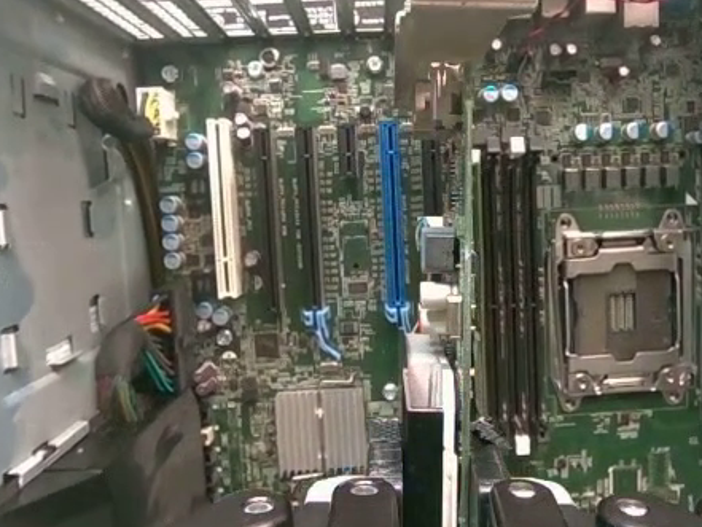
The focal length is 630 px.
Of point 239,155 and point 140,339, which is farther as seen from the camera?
point 239,155

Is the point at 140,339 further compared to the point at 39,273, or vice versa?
the point at 140,339

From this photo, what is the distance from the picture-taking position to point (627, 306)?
0.313 metres

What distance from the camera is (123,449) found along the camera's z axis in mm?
231

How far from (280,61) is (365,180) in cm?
7.2

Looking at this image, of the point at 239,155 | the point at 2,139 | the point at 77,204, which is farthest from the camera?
the point at 239,155

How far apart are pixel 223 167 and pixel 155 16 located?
0.073 m

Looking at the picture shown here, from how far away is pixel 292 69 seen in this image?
31.0 cm

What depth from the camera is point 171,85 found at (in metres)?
0.312

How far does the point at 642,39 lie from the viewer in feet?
0.982

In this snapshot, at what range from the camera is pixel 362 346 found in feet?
1.056

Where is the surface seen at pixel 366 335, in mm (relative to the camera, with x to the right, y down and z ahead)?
(9, 36, 321)

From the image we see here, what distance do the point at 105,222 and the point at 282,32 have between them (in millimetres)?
119

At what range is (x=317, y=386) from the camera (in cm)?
32.4

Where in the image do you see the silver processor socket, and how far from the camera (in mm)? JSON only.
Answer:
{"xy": [621, 309], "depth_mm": 312}

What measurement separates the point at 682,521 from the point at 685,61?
0.278 m

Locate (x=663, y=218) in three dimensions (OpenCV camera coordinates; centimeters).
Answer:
(16.0, -2.3, 30.8)

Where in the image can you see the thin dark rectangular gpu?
(429, 448)

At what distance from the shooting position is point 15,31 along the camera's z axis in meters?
0.213
